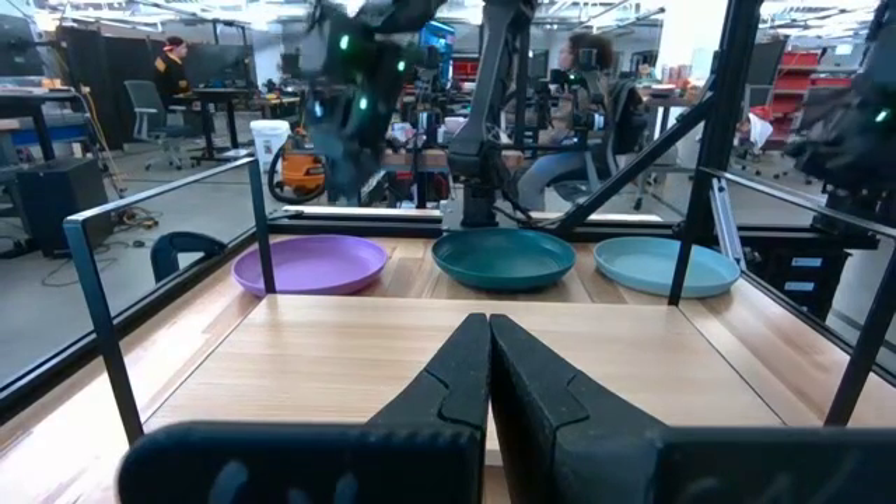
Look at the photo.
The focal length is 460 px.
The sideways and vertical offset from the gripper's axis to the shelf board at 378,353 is 8.0 cm left and 18.1 cm down.
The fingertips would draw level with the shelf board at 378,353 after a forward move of 28.0 cm.
